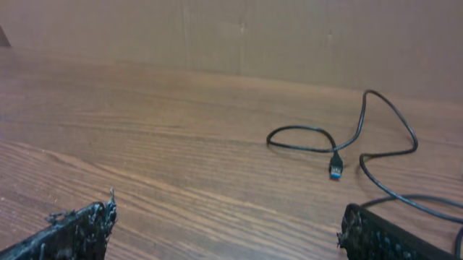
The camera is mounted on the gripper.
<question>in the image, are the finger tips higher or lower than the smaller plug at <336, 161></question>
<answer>In the image, the finger tips appear lower than the smaller plug at <336, 161>.</answer>
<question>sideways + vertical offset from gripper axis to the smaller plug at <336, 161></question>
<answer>Move the gripper 14.6 cm right and 10.2 cm down.</answer>
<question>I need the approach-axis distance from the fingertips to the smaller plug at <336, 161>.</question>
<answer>20.3 cm from the fingertips.</answer>
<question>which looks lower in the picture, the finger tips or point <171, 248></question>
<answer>Point <171, 248> is lower in the picture.</answer>
